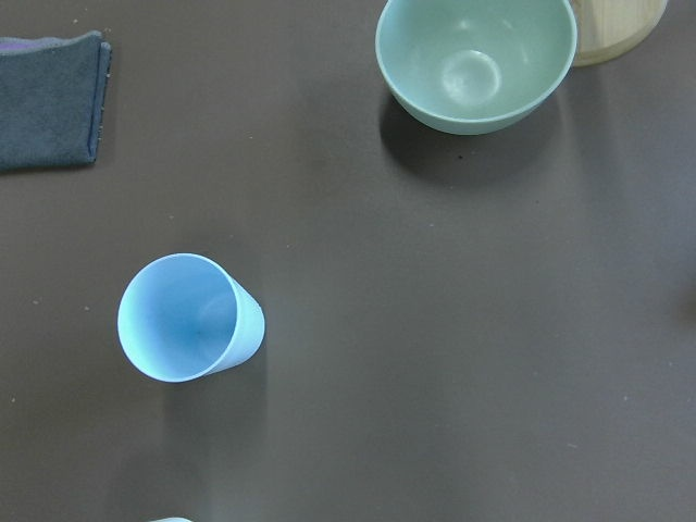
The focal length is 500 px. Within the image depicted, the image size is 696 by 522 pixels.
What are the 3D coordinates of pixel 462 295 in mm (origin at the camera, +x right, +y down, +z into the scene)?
(81, 26, 358)

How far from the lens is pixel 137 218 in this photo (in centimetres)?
41.1

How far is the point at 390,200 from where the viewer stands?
0.38 m

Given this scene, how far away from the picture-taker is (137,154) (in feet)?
1.40

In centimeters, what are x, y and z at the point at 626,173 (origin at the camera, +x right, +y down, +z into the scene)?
(20.0, -6.2, 36.1)

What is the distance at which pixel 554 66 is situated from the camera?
0.34 meters

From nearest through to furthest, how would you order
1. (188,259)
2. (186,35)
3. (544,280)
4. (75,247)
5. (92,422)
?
(188,259), (544,280), (92,422), (75,247), (186,35)

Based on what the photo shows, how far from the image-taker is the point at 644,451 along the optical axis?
0.32 meters

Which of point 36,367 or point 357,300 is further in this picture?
point 36,367

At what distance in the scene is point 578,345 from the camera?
339 mm

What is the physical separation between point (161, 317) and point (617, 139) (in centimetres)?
34.9

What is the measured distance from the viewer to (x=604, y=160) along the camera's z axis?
36.6cm

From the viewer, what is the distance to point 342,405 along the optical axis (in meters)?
0.35

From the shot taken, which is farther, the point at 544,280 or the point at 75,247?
the point at 75,247

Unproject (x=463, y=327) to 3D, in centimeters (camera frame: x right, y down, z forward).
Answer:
(8.0, 4.8, 35.2)

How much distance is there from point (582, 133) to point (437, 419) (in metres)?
0.23

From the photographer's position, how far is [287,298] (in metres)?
0.38

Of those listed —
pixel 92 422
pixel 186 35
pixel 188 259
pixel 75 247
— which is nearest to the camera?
pixel 188 259

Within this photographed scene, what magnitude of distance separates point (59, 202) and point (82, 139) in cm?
5.7

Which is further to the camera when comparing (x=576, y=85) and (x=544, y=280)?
(x=576, y=85)

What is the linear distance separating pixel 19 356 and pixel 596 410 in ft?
1.41

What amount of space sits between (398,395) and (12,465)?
11.61 inches

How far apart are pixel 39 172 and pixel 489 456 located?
0.43 metres
